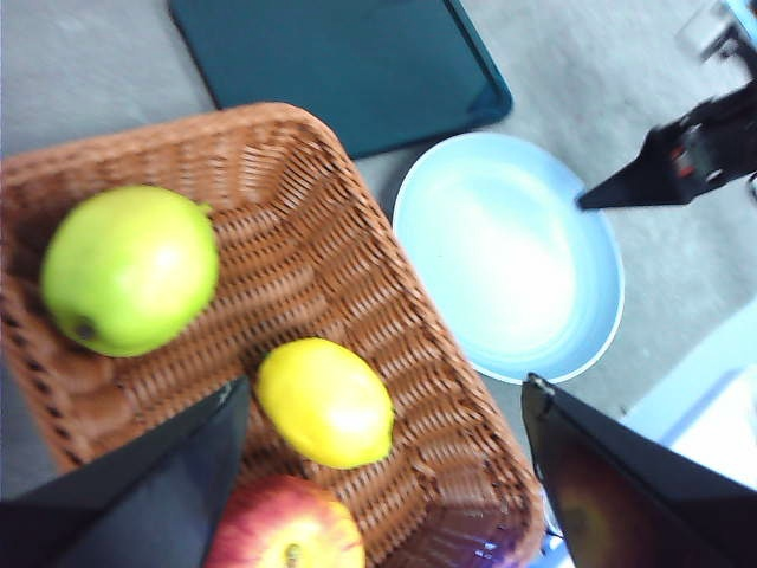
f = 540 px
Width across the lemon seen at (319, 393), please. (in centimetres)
5.6 centimetres
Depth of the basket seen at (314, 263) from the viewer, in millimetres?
349 millimetres
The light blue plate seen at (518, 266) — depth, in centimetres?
44.4 centimetres
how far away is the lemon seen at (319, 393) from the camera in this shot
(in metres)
0.267 metres
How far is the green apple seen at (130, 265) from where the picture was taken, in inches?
9.2 inches
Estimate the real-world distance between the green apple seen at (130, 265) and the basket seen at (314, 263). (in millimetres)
133 millimetres
